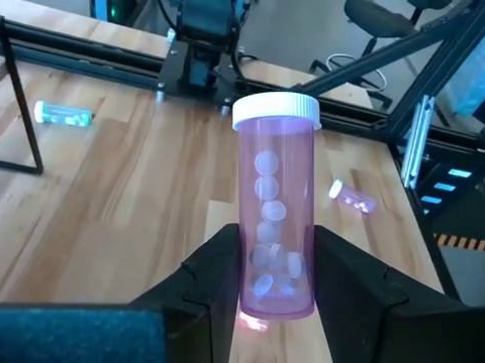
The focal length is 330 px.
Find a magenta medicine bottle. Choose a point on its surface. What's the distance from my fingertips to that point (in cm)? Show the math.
Where the fingertips would meet: pixel (280, 241), depth ≈ 11.0 cm
Magenta medicine bottle: pixel (275, 116), depth ≈ 9.5 cm
Forward = object depth − fingertip depth = 9.5 − 11.0 = -1.5 cm
Right of the fingertips ≈ -0.3 cm
Down from the fingertips ≈ -3.9 cm
Distance = √(forward² + right² + down²) = √((-1.5)² + (-0.3)² + (-3.9)²) = 4.2 cm
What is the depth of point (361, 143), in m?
0.59
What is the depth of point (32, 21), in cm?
57.4
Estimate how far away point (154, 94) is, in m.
0.53
